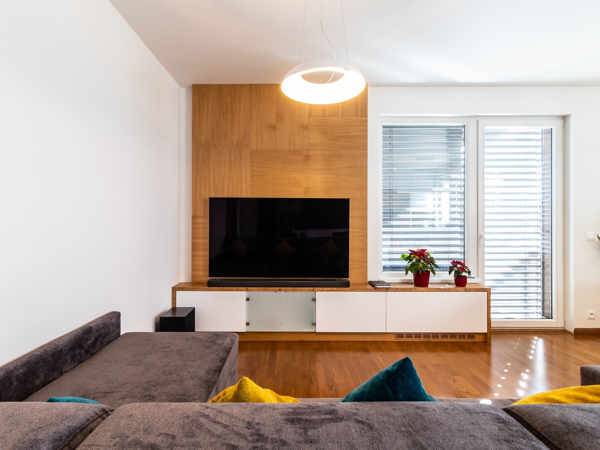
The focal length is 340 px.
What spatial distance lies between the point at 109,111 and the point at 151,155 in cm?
74

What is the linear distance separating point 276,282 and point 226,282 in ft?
1.76

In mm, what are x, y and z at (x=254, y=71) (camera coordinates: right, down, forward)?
(-469, -1569, 3461)

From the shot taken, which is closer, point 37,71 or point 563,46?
point 37,71

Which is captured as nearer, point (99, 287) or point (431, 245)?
point (99, 287)

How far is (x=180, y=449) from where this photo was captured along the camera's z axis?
55cm

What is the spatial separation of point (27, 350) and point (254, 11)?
249 centimetres

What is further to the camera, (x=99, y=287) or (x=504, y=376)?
(x=504, y=376)

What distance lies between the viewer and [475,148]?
4014mm

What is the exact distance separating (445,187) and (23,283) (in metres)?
3.95

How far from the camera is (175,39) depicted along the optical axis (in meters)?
2.81

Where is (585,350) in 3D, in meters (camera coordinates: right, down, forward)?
(2.75, 1.21, 3.34)

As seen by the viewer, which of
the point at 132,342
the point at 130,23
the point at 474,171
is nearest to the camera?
the point at 132,342

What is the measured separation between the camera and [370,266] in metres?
3.88

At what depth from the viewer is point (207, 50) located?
3022mm

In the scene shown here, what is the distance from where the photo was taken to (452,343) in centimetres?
352

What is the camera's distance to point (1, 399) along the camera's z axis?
47.9 inches

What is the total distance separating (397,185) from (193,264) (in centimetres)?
254

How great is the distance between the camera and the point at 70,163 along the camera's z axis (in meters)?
1.83

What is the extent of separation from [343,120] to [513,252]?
2527mm

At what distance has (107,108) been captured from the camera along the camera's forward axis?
221 cm

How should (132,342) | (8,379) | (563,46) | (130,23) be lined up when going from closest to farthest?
(8,379) → (132,342) → (130,23) → (563,46)

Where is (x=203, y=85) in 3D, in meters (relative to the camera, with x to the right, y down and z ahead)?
(-1.09, -1.58, 3.80)
